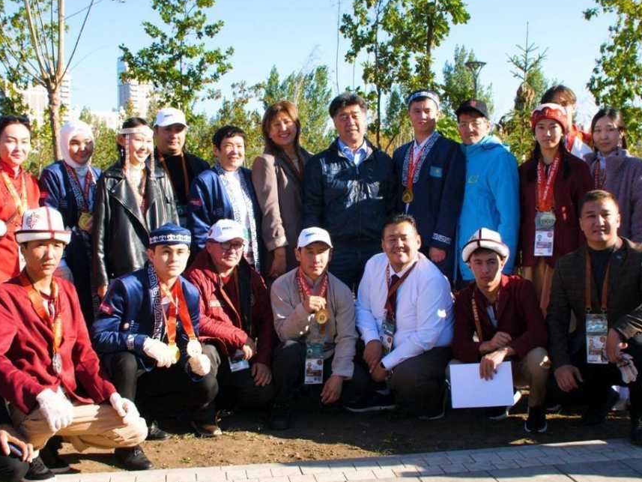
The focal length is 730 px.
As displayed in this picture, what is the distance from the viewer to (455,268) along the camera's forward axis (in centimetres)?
595

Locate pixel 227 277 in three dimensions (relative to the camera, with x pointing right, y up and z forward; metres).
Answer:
(-0.69, -0.27, 5.41)

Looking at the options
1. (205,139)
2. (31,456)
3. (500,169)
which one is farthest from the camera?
(205,139)

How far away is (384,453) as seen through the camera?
4705 mm

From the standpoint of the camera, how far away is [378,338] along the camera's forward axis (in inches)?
216

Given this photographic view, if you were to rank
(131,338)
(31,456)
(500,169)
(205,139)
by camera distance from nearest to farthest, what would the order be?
(31,456), (131,338), (500,169), (205,139)

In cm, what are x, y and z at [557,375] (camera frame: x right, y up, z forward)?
(156, -88, 487)

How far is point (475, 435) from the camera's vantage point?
503 centimetres

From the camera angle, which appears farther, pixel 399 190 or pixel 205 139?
pixel 205 139

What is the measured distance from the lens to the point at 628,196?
18.3 ft

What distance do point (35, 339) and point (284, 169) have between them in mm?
2633

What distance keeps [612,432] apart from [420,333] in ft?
4.72

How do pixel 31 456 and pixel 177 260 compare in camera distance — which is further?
pixel 177 260

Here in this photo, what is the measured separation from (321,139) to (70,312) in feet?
61.2

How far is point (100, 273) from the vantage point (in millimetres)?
5267

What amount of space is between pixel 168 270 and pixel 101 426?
43.9 inches

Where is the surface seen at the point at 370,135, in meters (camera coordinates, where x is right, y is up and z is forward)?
(0.79, 1.69, 11.75)

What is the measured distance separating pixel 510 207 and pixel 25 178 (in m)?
3.64

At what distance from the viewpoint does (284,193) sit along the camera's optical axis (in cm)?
606

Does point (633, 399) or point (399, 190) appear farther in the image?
point (399, 190)

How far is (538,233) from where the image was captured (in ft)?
18.3

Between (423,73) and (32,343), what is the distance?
667 centimetres

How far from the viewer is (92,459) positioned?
179 inches
